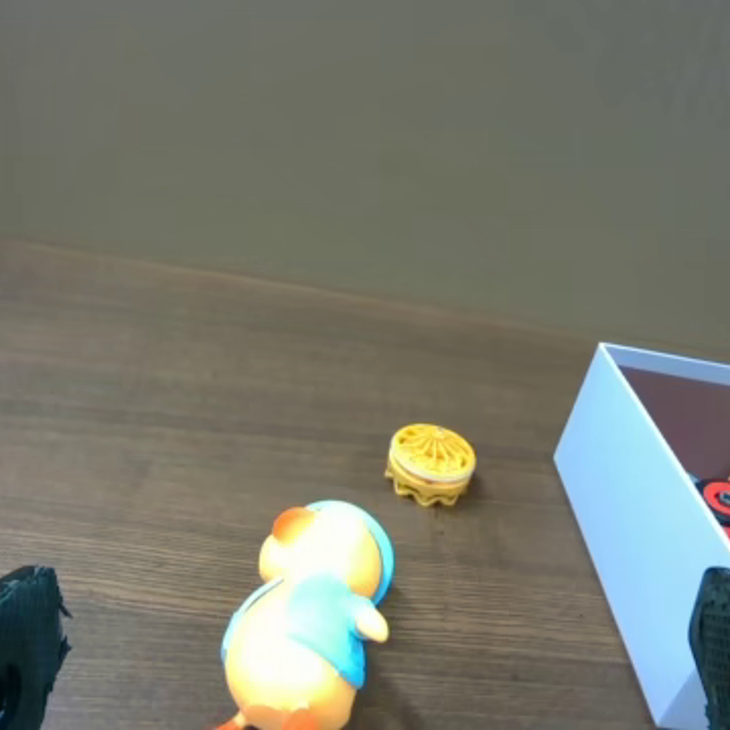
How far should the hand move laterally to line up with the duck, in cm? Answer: left: 2.7
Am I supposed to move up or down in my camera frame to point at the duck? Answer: down
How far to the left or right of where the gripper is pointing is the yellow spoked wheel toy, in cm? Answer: right: 3.0
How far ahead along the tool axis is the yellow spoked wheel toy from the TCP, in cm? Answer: 25.2
